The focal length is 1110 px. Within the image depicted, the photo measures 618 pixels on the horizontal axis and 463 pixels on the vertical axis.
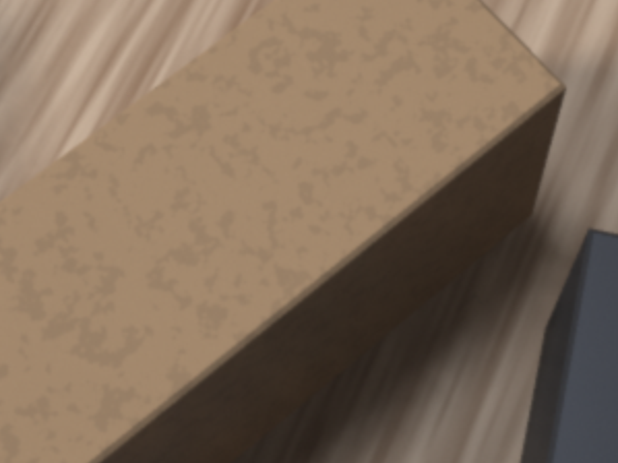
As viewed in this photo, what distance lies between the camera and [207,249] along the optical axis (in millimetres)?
169

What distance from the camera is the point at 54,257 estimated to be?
0.17 meters

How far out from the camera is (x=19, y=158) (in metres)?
0.25

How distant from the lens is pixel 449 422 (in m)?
0.22

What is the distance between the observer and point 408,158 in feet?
0.56

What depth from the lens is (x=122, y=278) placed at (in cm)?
16.9
